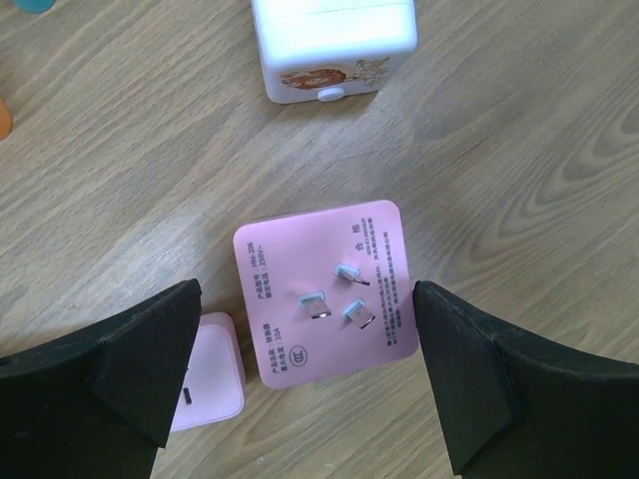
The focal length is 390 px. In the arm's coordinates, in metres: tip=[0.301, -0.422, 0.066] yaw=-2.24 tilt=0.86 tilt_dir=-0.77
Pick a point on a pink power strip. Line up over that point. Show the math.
Pink power strip: pixel (310, 263)
Spot straight below the gripper: (307, 287)
Gap right in the image ≈ 0.001 m
Gap up in the image ≈ 0.011 m
Image right, in the arm's axes = (cos(yaw), sin(yaw)) = (cos(-2.24), sin(-2.24)) = (-0.620, -0.784)
Image up, in the arm's axes = (-sin(yaw), cos(yaw)) = (0.784, -0.620)
Move = gap right × image right + gap up × image up = 0.001 × (-0.620, -0.784) + 0.011 × (0.784, -0.620) = (0.008, -0.008) m
Target = tip + move = (0.301, -0.422) + (0.008, -0.008) = (0.309, -0.430) m
Distance to move = √(0.008² + (-0.008)²) = 0.011 m
Lined up to begin with (within 0.02 m)? 0.011 < 0.02, so yes
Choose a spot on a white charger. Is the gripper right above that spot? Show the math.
White charger: pixel (326, 50)
Spot straight below the gripper: (307, 287)
Gap right in the image ≈ 0.007 m
Gap up in the image ≈ 0.083 m
Image right, in the arm's axes = (cos(yaw), sin(yaw)) = (cos(-2.24), sin(-2.24)) = (-0.620, -0.784)
Image up, in the arm's axes = (-sin(yaw), cos(yaw)) = (0.784, -0.620)
Move = gap right × image right + gap up × image up = 0.007 × (-0.620, -0.784) + 0.083 × (0.784, -0.620) = (0.061, -0.057) m
Target = tip + move = (0.301, -0.422) + (0.061, -0.057) = (0.362, -0.479) m
Distance to move = √(0.061² + (-0.057)²) = 0.083 m
Lined up (within 0.02 m)? 0.083 ≥ 0.02, so no
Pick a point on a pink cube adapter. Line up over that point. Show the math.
Pink cube adapter: pixel (212, 398)
Spot straight below the gripper: (307, 287)
Gap right in the image ≈ -0.041 m
Gap up in the image ≈ -0.051 m
Image right, in the arm's axes = (cos(yaw), sin(yaw)) = (cos(-2.24), sin(-2.24)) = (-0.620, -0.784)
Image up, in the arm's axes = (-sin(yaw), cos(yaw)) = (0.784, -0.620)
Move = gap right × image right + gap up × image up = -0.041 × (-0.620, -0.784) + (-0.051) × (0.784, -0.620) = (-0.015, 0.064) m
Target = tip + move = (0.301, -0.422) + (-0.015, 0.064) = (0.286, -0.358) m
Distance to move = √((-0.015)² + 0.064²) = 0.066 m
Lined up to begin with (within 0.02 m)? 0.066 ≥ 0.02, so no
